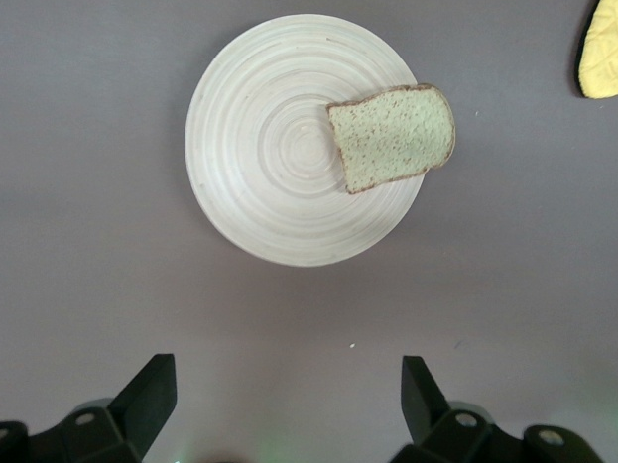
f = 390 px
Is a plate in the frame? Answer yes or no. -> yes
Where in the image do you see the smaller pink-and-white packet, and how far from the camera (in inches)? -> The camera can't see the smaller pink-and-white packet from here.
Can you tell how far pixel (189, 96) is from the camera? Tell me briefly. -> Its depth is about 18.6 inches.
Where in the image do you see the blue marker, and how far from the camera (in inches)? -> This photo doesn't show any blue marker.
